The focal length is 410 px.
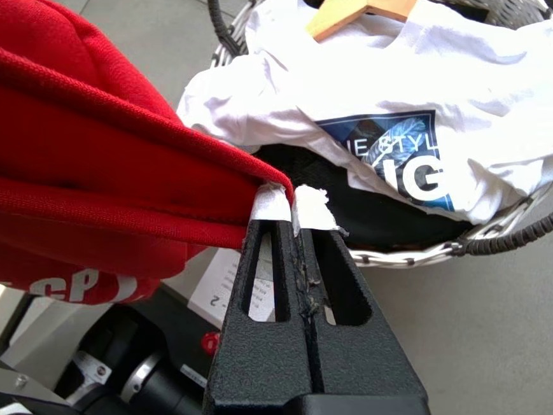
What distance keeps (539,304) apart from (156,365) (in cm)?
62.9

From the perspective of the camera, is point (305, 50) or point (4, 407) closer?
point (4, 407)

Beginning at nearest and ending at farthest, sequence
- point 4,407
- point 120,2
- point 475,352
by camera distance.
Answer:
point 4,407, point 475,352, point 120,2

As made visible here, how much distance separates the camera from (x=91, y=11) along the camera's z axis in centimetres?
90.9

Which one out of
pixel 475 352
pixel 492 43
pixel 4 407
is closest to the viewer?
pixel 4 407

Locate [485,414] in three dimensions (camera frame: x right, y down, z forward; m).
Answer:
(0.349, 0.346, 0.688)

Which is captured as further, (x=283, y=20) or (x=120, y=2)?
(x=120, y=2)

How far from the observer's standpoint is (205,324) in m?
0.539

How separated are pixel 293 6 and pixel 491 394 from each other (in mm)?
677

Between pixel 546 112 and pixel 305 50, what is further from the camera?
pixel 305 50

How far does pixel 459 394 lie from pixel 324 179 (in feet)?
1.603

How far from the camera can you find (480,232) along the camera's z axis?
0.407 m

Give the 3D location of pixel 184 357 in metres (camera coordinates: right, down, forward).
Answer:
(-0.124, 0.203, 0.543)

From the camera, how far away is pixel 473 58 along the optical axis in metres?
0.424

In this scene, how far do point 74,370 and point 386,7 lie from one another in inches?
24.45

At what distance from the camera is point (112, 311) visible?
571 millimetres

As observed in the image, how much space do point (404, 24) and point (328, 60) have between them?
0.087 m

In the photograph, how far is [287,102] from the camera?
45.1 centimetres

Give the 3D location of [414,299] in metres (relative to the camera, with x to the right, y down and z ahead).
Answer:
(0.243, 0.163, 0.728)

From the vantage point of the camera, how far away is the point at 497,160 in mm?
384

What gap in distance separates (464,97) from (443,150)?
0.054 m

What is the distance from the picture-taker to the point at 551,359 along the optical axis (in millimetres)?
683

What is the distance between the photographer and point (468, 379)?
0.699 metres
